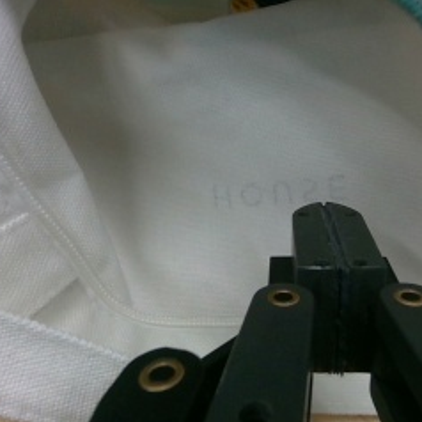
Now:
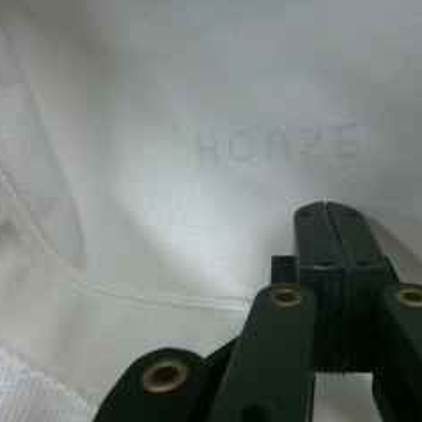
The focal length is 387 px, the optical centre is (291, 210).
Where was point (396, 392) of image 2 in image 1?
on the gripper
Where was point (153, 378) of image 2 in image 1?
on the gripper
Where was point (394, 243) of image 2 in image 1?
hidden
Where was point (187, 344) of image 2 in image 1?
[190, 350]
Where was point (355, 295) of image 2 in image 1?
on the gripper
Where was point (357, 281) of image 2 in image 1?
on the gripper
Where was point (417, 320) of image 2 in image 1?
on the gripper
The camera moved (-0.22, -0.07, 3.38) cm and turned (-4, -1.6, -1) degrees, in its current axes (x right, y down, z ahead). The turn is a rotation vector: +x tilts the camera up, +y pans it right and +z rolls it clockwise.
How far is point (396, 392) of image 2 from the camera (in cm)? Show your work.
Same point in image 1: it moves with the camera, so can't triangulate
Depth by eye ~ 6.9 cm
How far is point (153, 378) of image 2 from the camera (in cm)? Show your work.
Same point in image 1: it moves with the camera, so can't triangulate
Depth by eye ~ 5.7 cm
